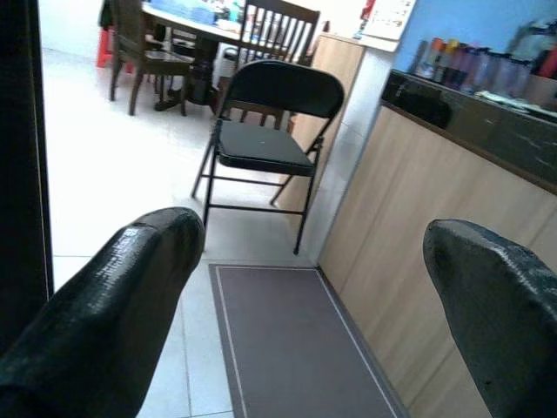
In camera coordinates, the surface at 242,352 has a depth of 1.00 m.
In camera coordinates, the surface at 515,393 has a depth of 0.07 m.
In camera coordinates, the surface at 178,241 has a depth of 0.09 m.
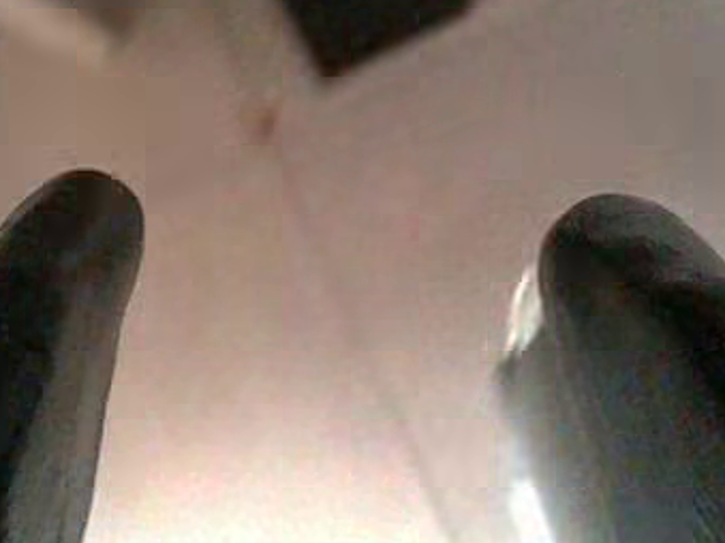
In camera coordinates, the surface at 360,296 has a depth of 0.59 m.
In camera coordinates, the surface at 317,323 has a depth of 0.60 m.
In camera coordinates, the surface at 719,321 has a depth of 0.07 m.
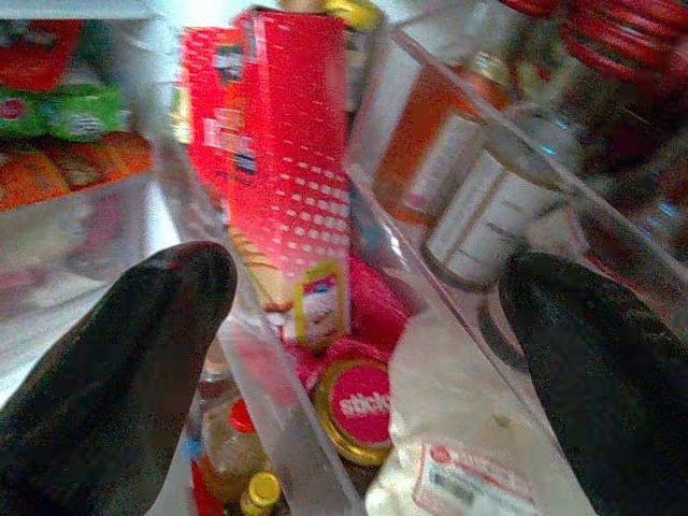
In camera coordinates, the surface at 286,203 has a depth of 0.26 m.
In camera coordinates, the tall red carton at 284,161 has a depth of 0.25 m.
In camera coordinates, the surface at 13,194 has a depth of 0.50 m.
